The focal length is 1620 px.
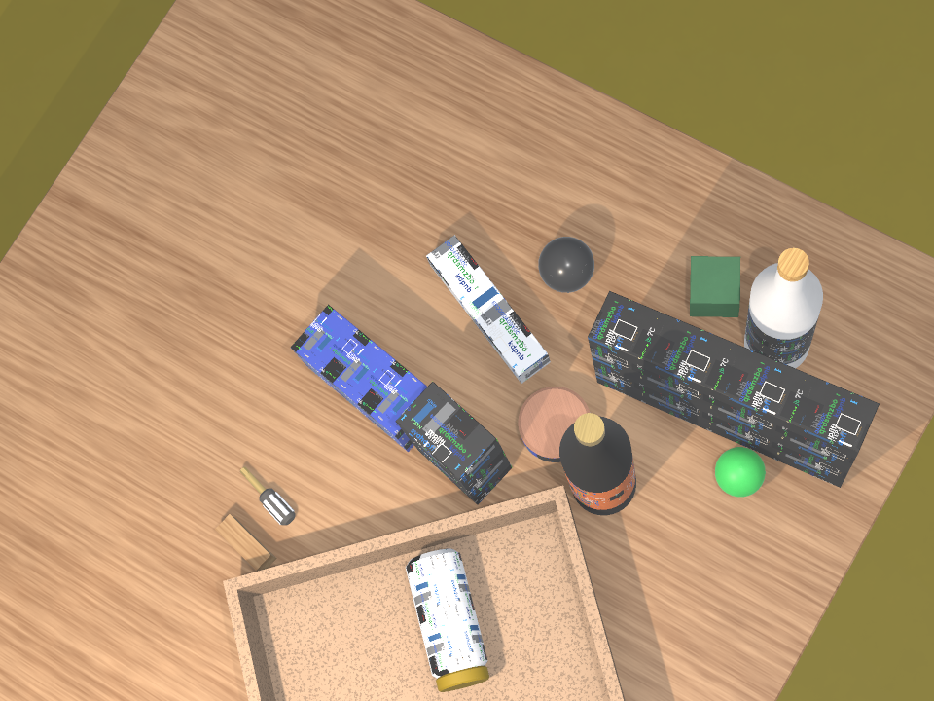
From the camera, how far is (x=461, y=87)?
203.3 centimetres

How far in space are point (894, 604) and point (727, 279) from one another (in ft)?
3.219

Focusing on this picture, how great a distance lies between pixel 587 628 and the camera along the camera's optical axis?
1.836 meters

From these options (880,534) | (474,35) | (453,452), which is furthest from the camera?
(880,534)

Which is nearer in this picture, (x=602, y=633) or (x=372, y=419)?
(x=602, y=633)

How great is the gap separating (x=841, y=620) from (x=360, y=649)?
1057mm

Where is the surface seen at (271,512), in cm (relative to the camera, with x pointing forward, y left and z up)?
(190.4, 23.0, -19.1)

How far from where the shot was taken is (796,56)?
2884 mm

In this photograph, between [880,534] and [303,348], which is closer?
[303,348]

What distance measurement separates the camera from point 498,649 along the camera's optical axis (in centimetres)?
184.2

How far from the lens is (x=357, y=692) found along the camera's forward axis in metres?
1.850

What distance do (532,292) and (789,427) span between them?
1.309 feet

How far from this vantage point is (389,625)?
1.866m

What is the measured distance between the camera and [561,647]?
1.834 m

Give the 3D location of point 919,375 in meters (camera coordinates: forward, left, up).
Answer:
(1.865, -0.522, -0.029)

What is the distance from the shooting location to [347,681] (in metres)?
1.855

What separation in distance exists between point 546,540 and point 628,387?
202 mm
